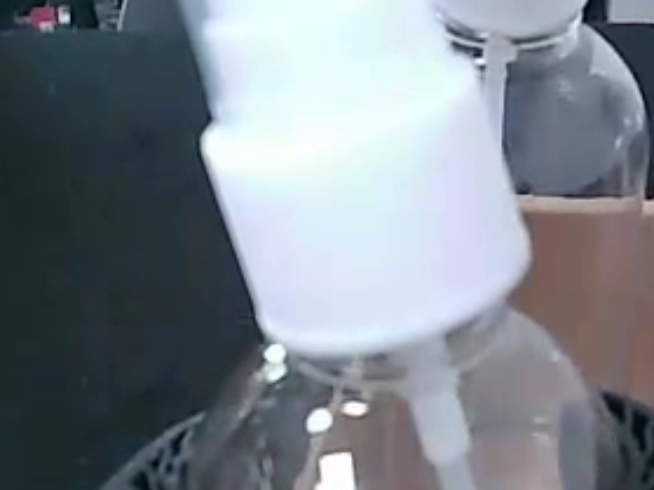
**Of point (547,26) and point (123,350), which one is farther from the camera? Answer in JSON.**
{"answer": "point (123,350)"}

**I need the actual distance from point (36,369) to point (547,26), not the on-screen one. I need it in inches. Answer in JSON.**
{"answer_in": 5.7}

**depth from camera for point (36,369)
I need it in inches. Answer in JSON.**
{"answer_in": 9.2}

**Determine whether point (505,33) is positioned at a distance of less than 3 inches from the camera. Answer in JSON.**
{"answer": false}

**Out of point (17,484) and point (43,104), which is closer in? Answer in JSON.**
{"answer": "point (17,484)"}

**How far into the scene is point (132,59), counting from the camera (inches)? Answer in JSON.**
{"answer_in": 12.5}

